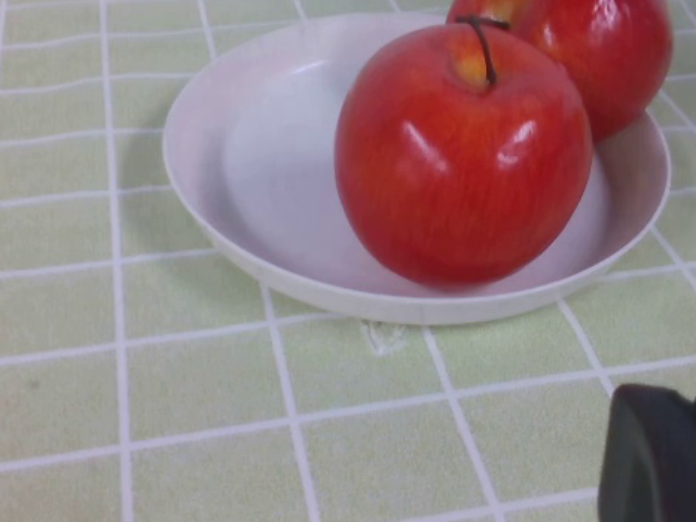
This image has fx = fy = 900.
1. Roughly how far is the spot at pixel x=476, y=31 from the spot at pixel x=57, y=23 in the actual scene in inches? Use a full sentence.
The real-world distance between the spot at pixel x=476, y=31 and the spot at pixel x=57, y=23 is approximately 9.8 in.
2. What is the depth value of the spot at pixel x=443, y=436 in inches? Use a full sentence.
Measured from the camera, the spot at pixel x=443, y=436 is 10.2 in away.
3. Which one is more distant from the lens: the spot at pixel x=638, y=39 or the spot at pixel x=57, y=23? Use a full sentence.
Given the spot at pixel x=638, y=39 and the spot at pixel x=57, y=23, the farther one from the lens is the spot at pixel x=57, y=23.
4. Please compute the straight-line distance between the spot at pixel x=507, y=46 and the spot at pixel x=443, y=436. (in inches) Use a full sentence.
A straight line from the spot at pixel x=507, y=46 to the spot at pixel x=443, y=436 would be 4.6 in long.
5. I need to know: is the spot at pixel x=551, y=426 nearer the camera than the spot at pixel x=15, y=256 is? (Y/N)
Y
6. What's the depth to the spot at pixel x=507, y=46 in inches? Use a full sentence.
The distance from the camera to the spot at pixel x=507, y=46 is 10.7 in.
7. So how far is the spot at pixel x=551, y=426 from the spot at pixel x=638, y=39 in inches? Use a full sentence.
A straight line from the spot at pixel x=551, y=426 to the spot at pixel x=638, y=39 would be 5.4 in long.
